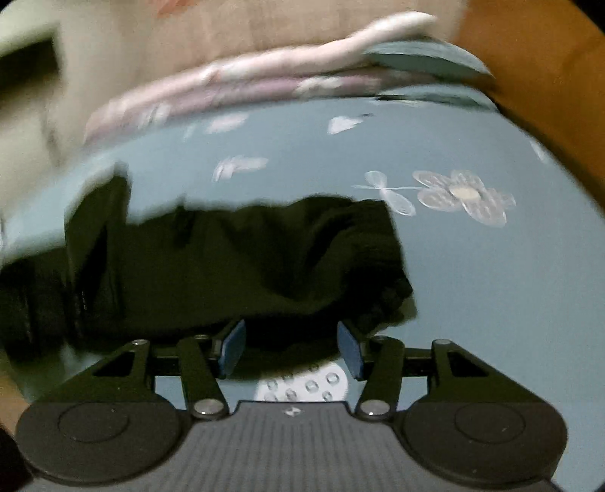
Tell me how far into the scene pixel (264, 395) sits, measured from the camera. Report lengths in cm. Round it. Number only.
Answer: 19
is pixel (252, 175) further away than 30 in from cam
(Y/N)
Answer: N
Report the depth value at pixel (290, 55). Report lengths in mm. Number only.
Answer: 832
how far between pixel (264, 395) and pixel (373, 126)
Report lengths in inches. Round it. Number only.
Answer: 24
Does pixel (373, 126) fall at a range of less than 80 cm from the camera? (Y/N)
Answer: Y
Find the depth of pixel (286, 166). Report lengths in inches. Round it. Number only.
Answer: 19
